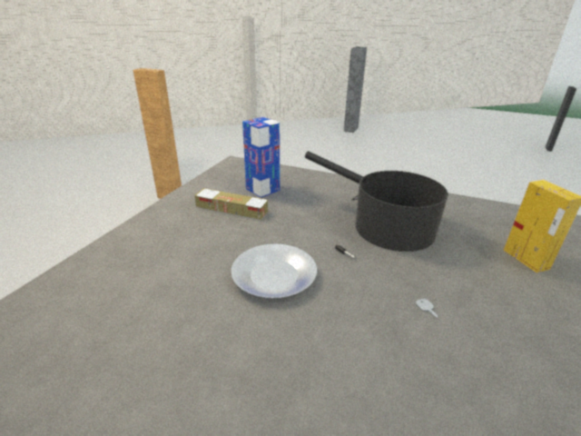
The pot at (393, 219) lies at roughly 0.78 m from the camera.
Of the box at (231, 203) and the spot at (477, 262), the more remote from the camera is the box at (231, 203).
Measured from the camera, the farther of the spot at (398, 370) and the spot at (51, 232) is the spot at (51, 232).
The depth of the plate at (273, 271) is 0.74 m.
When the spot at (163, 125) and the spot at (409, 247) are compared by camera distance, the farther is the spot at (163, 125).
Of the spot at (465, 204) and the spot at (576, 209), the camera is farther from the spot at (465, 204).
